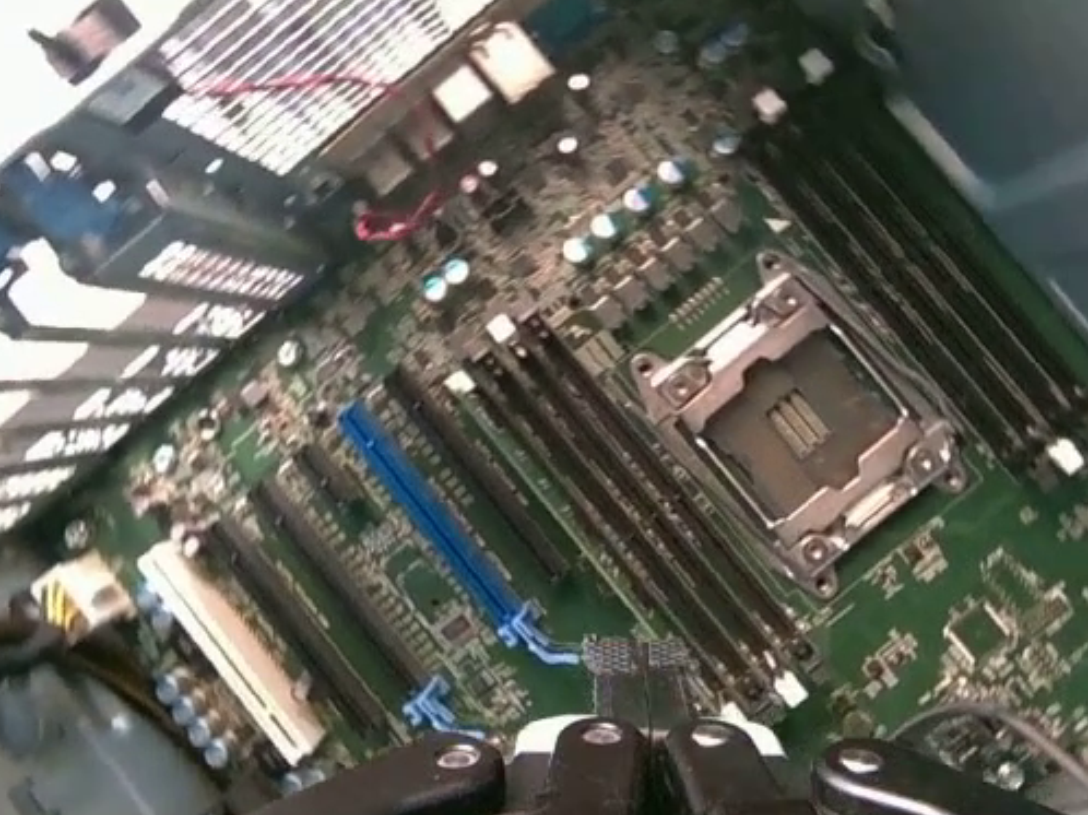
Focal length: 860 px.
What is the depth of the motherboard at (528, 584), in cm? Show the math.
Real size ≈ 30.7 cm
Edges: (280, 777), (984, 230)
Size in the image = √((984 − 280)² + (777 − 230)²) = 892 px
Distance from the camera = focal length × real size / size in the image = 860 × 30.7 / 892 = 29.6 cm
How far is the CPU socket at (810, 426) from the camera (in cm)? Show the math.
Real size ≈ 8.4 cm
Edges: (724, 322), (885, 518)
Size in the image = √((885 − 724)² + (518 − 322)²) = 254 px
Distance from the camera = focal length × real size / size in the image = 860 × 8.4 / 254 = 28.4 cm
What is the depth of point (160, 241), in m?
0.204
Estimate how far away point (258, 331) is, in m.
0.306
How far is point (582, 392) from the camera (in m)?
0.294
